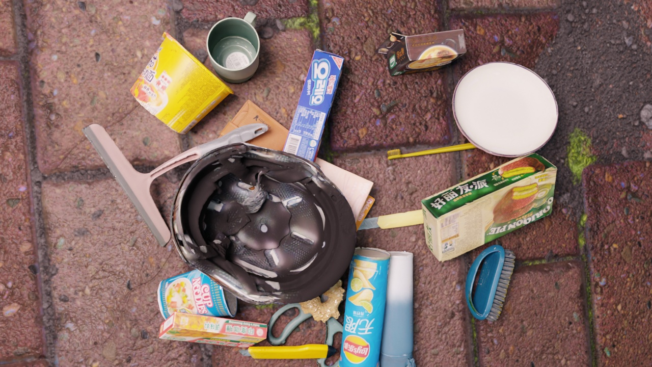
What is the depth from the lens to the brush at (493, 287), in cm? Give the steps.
Edge pixels: (498, 245), (477, 319)
Real span parallel to the image plane ≈ 14.4 cm
Apparent span = √((498 − 477)² + (319 − 245)²) = 77 px
Focal length ≈ 470 px
Depth = focal length × real span ÷ apparent span = 470 × 14.4 ÷ 77 = 87.9 cm
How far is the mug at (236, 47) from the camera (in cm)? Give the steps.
Edge pixels: (233, 17), (233, 83)
Real span parallel to the image plane ≈ 11.0 cm
Apparent span = 83 − 17 = 66 px
Depth = focal length × real span ÷ apparent span = 470 × 11.0 ÷ 66 = 78.3 cm
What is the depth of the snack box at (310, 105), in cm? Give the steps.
Edge pixels: (331, 53), (299, 156)
Real span parallel to the image plane ≈ 18.5 cm
Apparent span = √((331 − 299)² + (156 − 53)²) = 108 px
Depth = focal length × real span ÷ apparent span = 470 × 18.5 ÷ 108 = 80.5 cm
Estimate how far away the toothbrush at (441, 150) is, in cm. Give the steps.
Edge pixels: (387, 155), (472, 144)
Real span parallel to the image plane ≈ 16.1 cm
Apparent span = √((472 − 387)² + (155 − 144)²) = 86 px
Depth = focal length × real span ÷ apparent span = 470 × 16.1 ÷ 86 = 88.0 cm
